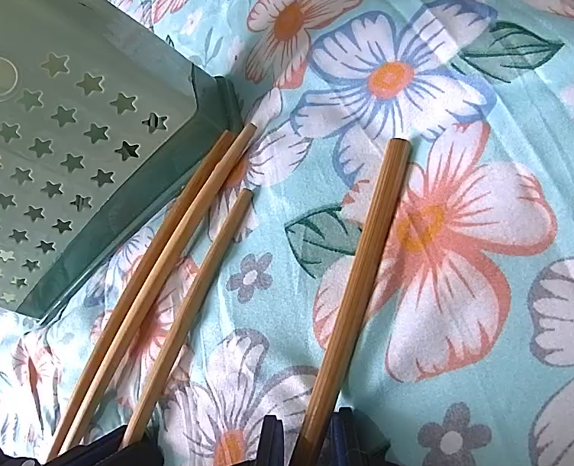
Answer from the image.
is pixel 249,76 closer than 10cm to the camera
Answer in JSON.
Answer:
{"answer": false}
Which is the more distant of pixel 318,383 and pixel 160,247? Answer in JSON.
Answer:
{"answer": "pixel 160,247"}
Find the depth of pixel 16,69. (Unit: centimetres) Answer in JSON.
Answer:
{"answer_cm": 14.5}
So how far away from us is pixel 57,242 in this picture in centimetres? Answer in JSON.
Answer:
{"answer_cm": 22.0}
Which has the larger depth value, pixel 133,272 or pixel 17,376? Answer in JSON.
Answer:
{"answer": "pixel 17,376"}
